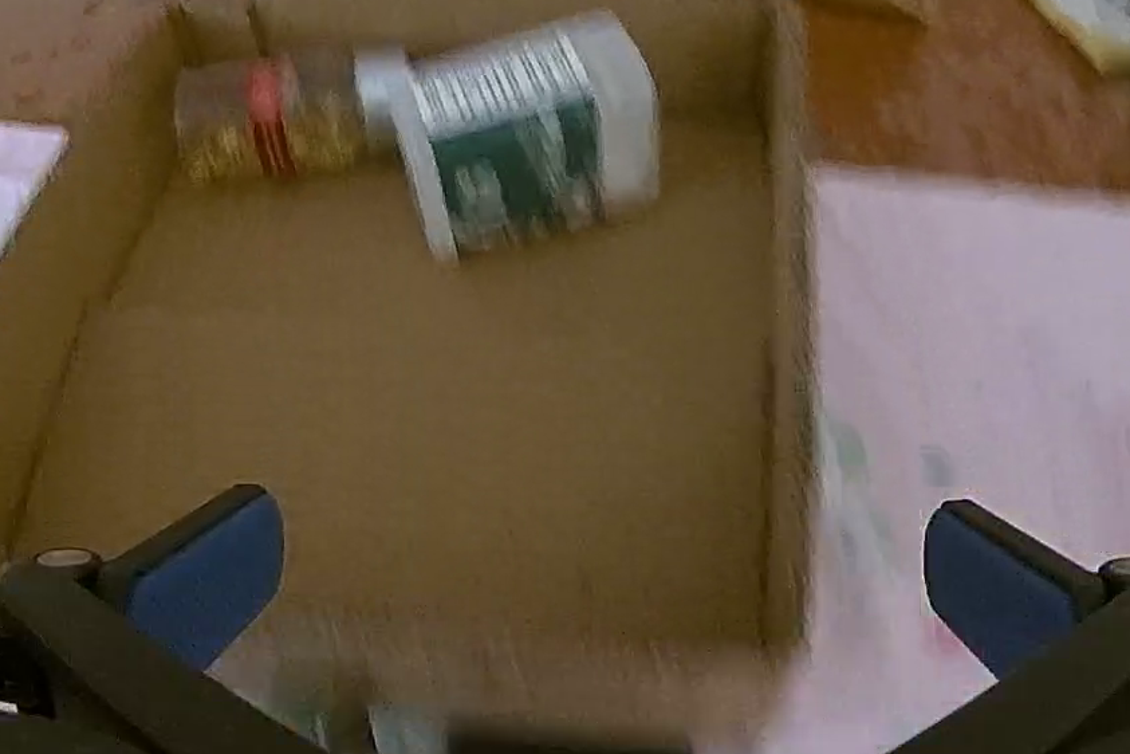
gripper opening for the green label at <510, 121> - 55 mm
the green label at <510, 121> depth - 312 mm
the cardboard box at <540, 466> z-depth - 298 mm
